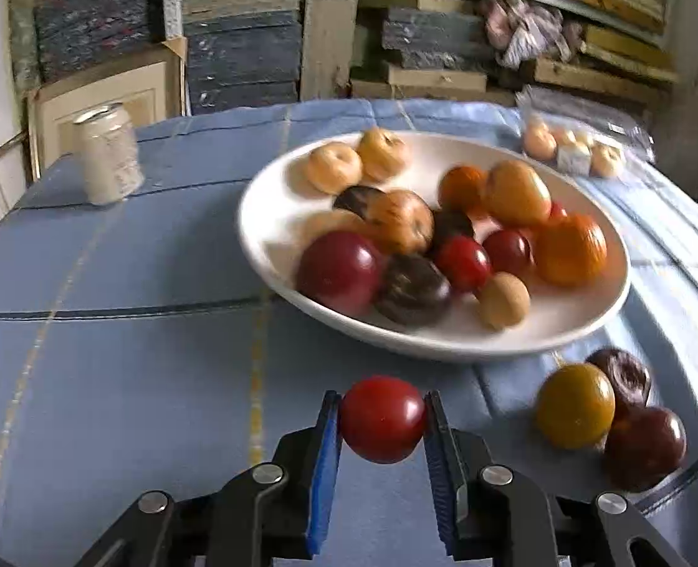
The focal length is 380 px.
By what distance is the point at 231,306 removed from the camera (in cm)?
21.3

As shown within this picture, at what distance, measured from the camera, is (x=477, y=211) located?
23.7 cm

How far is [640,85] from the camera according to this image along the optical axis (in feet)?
3.38

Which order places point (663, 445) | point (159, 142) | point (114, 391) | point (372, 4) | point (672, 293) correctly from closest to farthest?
point (663, 445), point (114, 391), point (672, 293), point (159, 142), point (372, 4)

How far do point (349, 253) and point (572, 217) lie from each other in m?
0.14

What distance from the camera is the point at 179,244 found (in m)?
0.26

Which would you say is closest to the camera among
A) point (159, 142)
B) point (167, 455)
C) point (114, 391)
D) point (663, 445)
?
point (663, 445)

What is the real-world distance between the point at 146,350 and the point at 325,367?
10.0 centimetres

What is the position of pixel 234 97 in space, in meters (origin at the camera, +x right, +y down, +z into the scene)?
(-0.403, -0.637, 1.164)

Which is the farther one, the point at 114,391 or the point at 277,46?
the point at 277,46

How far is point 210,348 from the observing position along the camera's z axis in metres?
0.19

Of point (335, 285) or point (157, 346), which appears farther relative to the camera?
point (157, 346)

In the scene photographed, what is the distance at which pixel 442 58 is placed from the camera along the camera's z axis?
3.639 feet

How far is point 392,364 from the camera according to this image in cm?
18.3

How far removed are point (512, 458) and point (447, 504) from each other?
91mm

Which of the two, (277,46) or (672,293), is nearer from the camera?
(672,293)

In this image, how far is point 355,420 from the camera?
0.11 metres

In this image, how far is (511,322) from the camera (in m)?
0.18

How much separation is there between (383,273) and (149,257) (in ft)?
0.57

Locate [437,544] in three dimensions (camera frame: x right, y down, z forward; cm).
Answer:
(3.2, 9.8, 11.7)

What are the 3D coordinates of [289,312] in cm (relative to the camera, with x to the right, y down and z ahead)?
(-3.3, 1.6, 21.0)

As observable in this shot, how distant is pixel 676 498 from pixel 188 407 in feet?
0.80

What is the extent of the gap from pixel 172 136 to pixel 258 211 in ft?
1.06
